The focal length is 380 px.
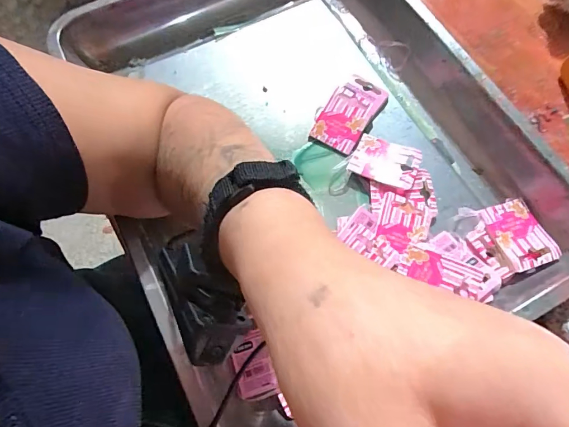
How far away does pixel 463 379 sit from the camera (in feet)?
0.287

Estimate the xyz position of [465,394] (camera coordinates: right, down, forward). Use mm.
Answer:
(41, 41, 86)

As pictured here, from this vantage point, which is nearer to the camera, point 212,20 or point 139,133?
point 139,133

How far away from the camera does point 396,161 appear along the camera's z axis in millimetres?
358

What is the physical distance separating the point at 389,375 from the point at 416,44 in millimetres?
379

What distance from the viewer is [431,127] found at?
38.8 centimetres

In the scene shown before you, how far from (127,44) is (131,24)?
0.021 metres

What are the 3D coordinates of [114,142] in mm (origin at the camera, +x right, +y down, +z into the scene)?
(-109, -45, 246)

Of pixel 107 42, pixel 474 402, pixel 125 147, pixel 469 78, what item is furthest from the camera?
pixel 107 42

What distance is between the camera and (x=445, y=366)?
0.294ft

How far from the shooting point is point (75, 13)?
0.382m

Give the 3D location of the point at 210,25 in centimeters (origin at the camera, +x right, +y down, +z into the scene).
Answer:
(-8.1, -20.7, 42.5)

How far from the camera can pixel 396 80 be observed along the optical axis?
16.02 inches

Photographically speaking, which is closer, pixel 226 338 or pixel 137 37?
pixel 226 338

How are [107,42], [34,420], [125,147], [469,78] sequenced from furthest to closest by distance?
[107,42]
[469,78]
[125,147]
[34,420]

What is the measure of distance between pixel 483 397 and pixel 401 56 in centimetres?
38.7

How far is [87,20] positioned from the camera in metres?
0.388

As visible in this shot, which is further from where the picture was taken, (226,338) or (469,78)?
(469,78)

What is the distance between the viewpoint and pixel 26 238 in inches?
7.93

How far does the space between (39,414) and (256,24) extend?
0.406m

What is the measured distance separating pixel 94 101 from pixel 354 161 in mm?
221

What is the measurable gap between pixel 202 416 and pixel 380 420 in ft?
0.661

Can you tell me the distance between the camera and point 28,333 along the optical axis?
190 mm
